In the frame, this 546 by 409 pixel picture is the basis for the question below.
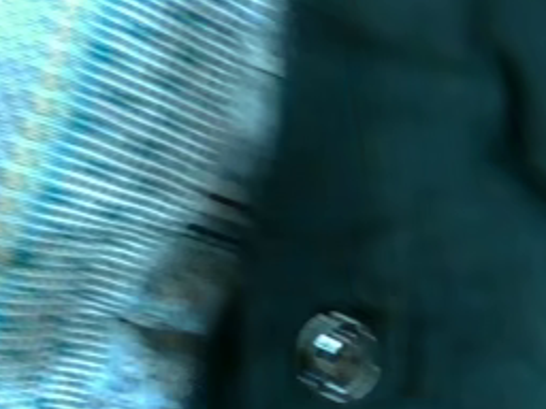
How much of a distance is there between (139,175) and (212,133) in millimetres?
14

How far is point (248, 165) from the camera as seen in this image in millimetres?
116

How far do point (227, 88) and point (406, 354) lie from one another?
0.070 meters

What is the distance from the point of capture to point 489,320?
6.07 inches

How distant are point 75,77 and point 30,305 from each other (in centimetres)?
3.4

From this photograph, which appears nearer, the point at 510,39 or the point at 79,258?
the point at 79,258

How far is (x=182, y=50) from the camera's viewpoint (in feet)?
0.337

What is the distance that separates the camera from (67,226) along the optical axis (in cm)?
9.9

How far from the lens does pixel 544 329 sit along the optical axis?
16.5cm

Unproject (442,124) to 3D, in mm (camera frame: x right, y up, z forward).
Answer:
(31, 14, 134)

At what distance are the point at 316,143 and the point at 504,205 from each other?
4.9 centimetres

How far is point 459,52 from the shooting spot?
130 mm

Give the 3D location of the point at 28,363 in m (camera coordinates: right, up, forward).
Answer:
(-0.038, -0.025, 0.103)

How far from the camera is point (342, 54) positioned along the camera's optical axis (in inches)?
4.69

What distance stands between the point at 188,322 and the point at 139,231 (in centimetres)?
2.1

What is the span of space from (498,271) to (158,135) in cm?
8.4

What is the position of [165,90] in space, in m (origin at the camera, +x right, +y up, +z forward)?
(-0.016, 0.017, 0.103)

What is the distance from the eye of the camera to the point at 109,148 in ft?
0.328

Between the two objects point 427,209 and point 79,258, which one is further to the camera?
point 427,209

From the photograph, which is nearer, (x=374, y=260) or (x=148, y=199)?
(x=148, y=199)

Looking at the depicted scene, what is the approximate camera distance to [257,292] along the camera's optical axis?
124 mm
